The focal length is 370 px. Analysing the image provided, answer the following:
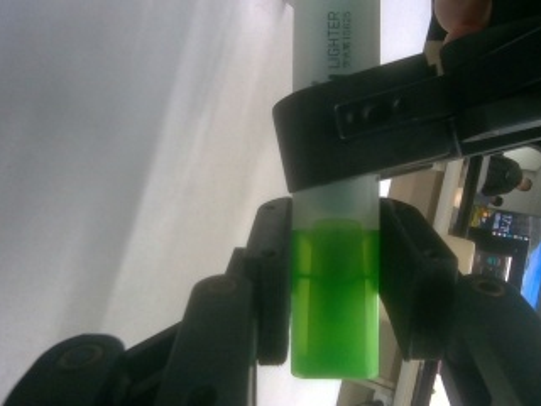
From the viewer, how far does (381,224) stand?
3.41 inches

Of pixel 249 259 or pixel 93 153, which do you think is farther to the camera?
pixel 93 153

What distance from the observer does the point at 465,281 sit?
68 mm

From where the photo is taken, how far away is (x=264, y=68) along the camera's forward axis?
0.169 m

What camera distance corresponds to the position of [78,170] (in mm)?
100

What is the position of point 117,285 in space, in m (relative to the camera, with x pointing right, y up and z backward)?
(-0.048, -0.026, -0.119)

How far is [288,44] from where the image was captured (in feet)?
0.600

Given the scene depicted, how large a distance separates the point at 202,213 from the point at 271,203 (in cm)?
5.9

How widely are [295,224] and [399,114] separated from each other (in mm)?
35

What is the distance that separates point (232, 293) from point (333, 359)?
3.2cm

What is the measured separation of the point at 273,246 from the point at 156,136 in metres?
0.065

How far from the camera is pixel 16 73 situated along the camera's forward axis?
8.3cm

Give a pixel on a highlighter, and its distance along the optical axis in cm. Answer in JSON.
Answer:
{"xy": [335, 210], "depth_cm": 8.2}

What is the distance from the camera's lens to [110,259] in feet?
0.377

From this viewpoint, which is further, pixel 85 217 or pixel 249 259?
pixel 85 217

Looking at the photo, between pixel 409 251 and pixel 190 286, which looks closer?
pixel 409 251

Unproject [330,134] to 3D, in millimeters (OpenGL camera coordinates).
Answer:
(12, 14, -73)

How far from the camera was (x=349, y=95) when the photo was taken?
72 mm
